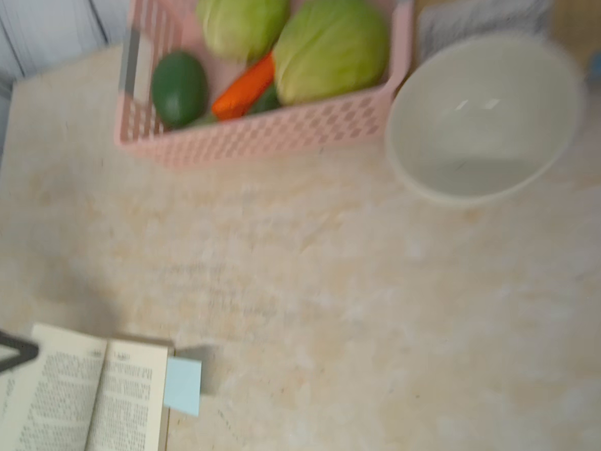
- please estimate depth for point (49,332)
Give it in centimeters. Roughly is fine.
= 34
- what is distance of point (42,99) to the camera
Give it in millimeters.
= 566
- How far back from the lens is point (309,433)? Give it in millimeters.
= 317
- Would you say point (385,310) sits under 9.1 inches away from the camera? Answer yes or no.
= No.
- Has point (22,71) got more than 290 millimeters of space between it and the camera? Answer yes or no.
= Yes.
